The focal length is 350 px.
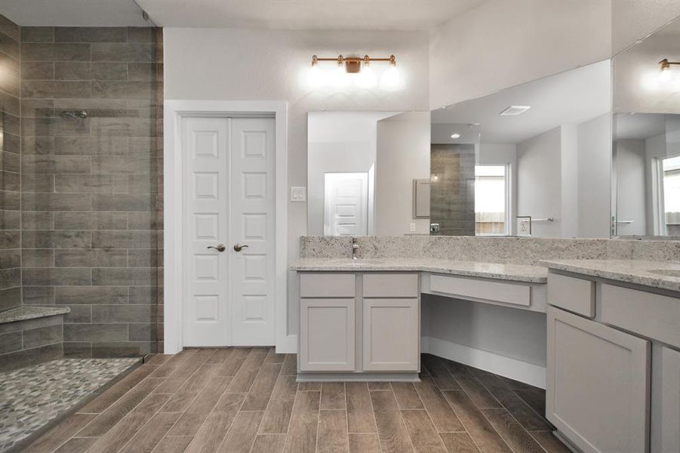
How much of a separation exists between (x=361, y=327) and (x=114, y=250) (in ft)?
6.23

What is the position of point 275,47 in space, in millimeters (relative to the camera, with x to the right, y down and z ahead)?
(-555, -1534, 3023)

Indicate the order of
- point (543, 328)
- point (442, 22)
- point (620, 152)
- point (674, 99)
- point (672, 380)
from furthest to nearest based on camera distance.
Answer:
point (442, 22), point (543, 328), point (620, 152), point (674, 99), point (672, 380)

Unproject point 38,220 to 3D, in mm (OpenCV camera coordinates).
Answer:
(-1816, -39, 2131)

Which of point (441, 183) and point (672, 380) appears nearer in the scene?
point (672, 380)

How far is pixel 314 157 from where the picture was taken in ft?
9.87

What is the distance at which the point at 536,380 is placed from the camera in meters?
2.42

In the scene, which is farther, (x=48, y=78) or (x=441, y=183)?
(x=441, y=183)

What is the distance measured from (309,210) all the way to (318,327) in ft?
3.36

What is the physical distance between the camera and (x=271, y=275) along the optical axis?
319 centimetres

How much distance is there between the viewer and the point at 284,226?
3039 mm

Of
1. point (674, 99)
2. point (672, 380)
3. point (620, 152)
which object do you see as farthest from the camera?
point (620, 152)

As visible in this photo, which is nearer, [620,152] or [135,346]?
[620,152]

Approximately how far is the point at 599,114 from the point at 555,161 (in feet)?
1.17

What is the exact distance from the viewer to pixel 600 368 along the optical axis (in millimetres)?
1467

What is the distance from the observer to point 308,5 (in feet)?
8.80

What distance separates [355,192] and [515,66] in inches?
57.8

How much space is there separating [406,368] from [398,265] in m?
0.71

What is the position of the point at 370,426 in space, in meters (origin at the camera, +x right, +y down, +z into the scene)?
(0.17, 1.08, 1.90)

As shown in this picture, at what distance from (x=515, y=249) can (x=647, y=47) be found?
1.37 m

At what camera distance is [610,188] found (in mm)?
2129

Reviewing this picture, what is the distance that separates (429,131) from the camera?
2941 mm

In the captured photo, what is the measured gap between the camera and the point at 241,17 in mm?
2846
